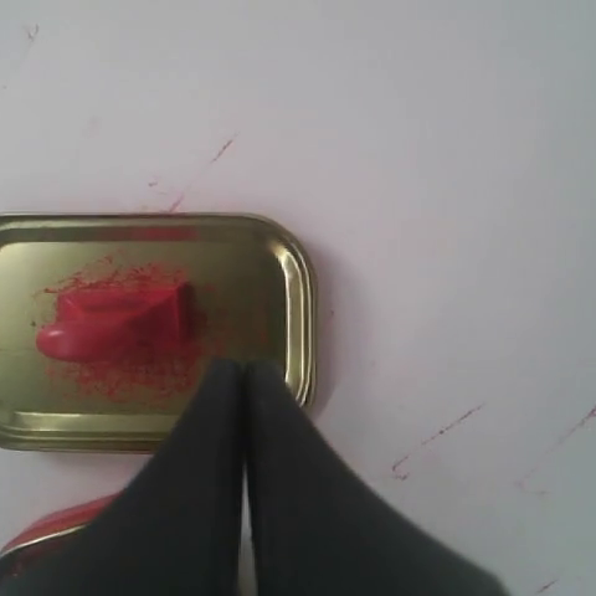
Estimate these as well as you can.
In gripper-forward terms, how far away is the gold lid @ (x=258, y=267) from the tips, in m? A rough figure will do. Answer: approx. 0.10 meters
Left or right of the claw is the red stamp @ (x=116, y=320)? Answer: left
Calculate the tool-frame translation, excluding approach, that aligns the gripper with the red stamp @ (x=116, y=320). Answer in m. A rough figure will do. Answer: left 0.04 meters and down 0.02 meters
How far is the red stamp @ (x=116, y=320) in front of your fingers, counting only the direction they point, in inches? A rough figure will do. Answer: approx. 4 inches
